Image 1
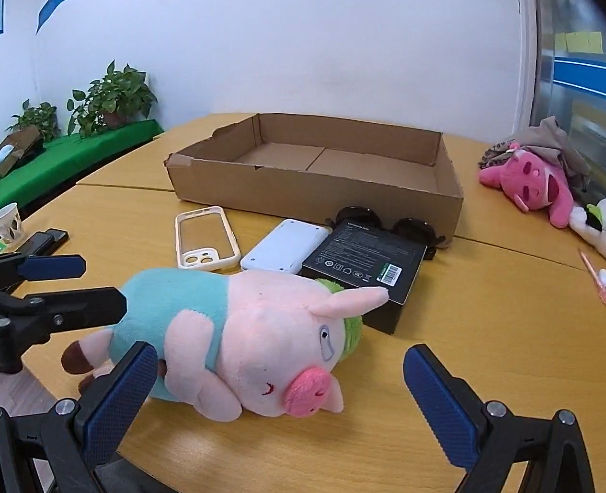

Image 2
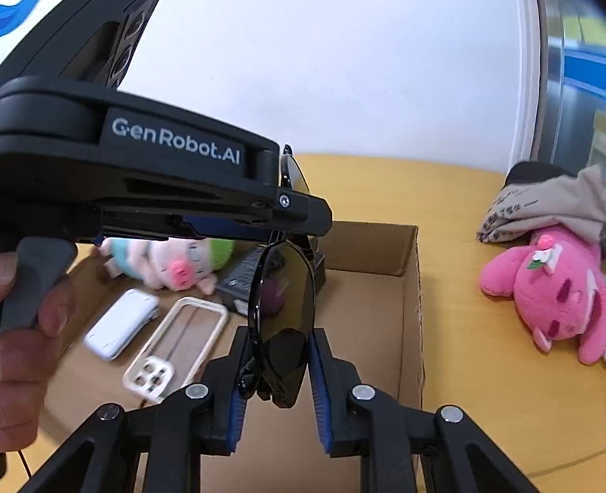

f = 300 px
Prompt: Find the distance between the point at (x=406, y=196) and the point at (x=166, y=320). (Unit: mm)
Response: 519 millimetres

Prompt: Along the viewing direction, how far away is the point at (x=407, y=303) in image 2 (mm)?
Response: 324 millimetres

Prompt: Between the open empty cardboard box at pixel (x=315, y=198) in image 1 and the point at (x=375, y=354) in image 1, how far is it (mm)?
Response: 210 millimetres

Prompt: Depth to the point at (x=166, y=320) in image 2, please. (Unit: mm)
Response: 328 millimetres

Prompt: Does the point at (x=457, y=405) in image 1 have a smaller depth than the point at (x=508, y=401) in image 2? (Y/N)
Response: Y

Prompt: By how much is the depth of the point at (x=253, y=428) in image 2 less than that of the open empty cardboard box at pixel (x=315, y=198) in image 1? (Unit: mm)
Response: 139 millimetres

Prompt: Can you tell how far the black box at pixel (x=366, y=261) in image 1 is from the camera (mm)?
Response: 274 millimetres

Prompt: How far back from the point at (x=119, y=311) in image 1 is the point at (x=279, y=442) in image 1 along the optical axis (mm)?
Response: 49 millimetres

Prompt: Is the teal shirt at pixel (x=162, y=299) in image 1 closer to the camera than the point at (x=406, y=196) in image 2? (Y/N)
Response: Y

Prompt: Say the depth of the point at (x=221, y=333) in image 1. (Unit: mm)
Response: 158 millimetres

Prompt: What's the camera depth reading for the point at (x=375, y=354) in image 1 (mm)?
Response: 234 millimetres

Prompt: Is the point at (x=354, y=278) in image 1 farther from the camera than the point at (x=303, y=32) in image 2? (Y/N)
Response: N

